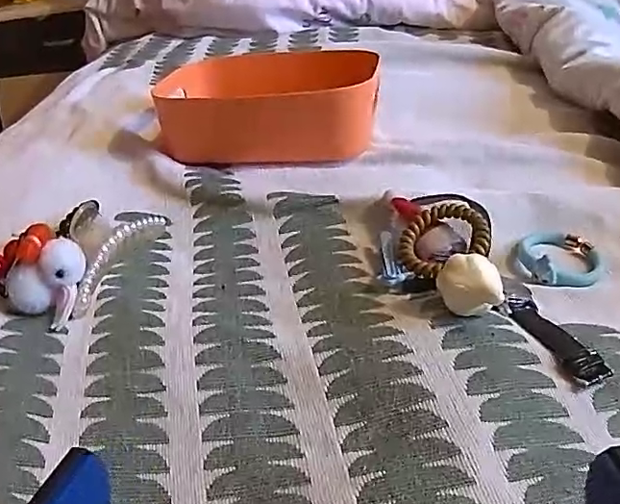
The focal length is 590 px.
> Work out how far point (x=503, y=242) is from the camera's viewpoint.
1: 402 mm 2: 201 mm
1
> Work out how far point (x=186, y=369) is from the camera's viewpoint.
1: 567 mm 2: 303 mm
2
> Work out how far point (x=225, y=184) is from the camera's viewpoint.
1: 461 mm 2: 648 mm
1
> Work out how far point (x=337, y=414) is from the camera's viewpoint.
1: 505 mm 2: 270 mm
2
